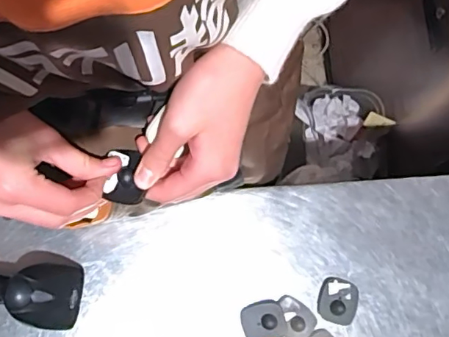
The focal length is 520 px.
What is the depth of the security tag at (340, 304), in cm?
55.3
